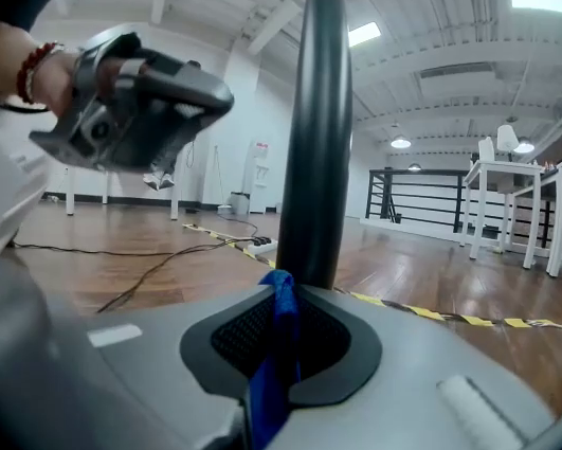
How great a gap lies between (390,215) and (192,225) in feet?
12.80

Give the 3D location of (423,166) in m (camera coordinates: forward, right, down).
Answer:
(4.861, 5.801, -2.222)

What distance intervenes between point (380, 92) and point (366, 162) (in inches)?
98.73

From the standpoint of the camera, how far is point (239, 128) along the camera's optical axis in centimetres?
209.6

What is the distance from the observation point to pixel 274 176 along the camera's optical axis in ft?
9.33

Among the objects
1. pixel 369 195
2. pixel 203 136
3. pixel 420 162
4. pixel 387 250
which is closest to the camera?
pixel 387 250

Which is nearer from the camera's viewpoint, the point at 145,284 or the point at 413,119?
the point at 145,284

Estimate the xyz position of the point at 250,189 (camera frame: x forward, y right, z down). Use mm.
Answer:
(2302, -457, -528)

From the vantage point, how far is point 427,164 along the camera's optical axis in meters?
4.75

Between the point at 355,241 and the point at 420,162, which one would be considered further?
the point at 420,162

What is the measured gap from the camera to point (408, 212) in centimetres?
485.6

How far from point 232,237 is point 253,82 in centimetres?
257.4

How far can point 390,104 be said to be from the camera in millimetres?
2825

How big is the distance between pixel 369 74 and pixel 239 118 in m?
2.54

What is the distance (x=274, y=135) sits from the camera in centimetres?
264.0

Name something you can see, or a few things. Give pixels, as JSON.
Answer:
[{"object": "cloth", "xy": [275, 362]}, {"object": "pole", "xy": [321, 118]}]

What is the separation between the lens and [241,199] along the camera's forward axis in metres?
2.07

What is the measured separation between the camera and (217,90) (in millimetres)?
101
